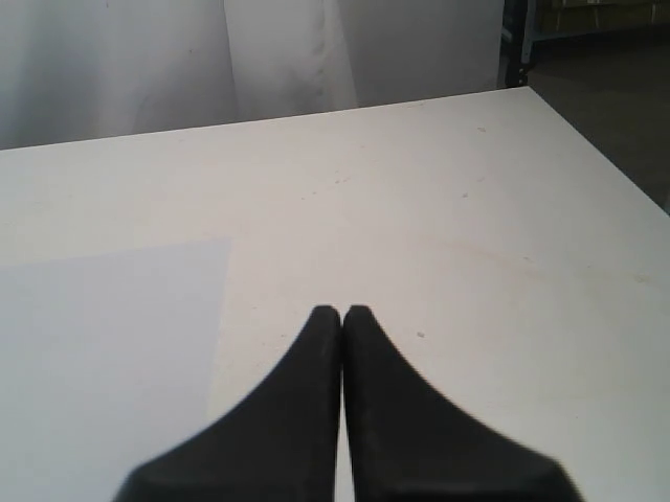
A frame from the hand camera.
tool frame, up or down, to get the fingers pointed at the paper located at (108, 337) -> down
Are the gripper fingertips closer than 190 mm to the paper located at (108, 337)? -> no
